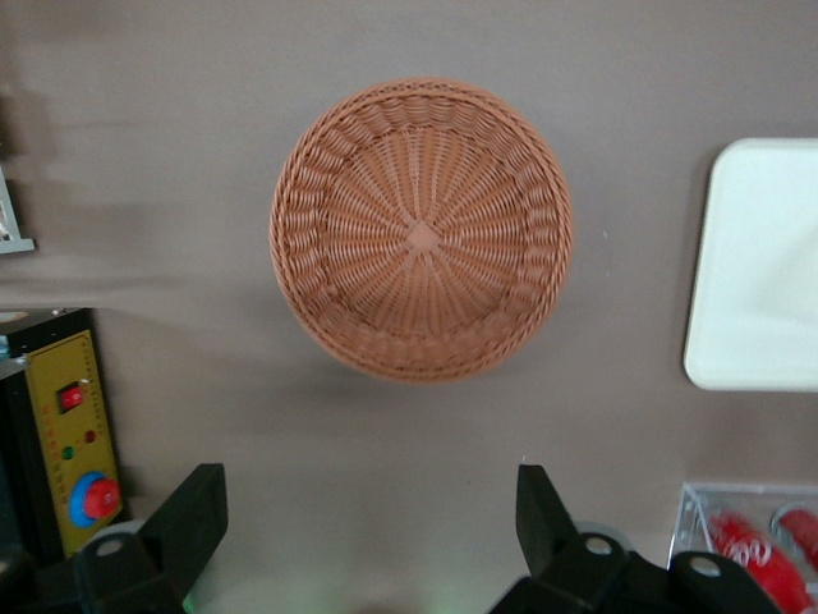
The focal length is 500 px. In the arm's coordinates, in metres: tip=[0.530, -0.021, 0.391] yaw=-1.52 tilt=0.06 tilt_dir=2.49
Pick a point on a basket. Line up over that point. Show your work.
Basket: pixel (421, 229)
Where the gripper would land: (412, 288)
Offset right in the picture: about 0.010 m
Offset up in the picture: about 0.064 m
Picture right, in the arm's axes = (cos(yaw), sin(yaw)) = (cos(-1.52), sin(-1.52)) = (0.051, -0.999)
Picture up, in the arm's axes = (-sin(yaw), cos(yaw)) = (0.999, 0.051)
Move = offset right * picture right + offset up * picture up = 0.010 * (0.051, -0.999) + 0.064 * (0.999, 0.051) = (0.064, -0.007) m
New position = tip + move = (0.530, -0.021) + (0.064, -0.007) = (0.594, -0.028) m
Length of the move = sqrt(0.064^2 + (-0.007)^2) = 0.064 m
Lined up already (within 0.02 m)? 0.064 >= 0.02, so no
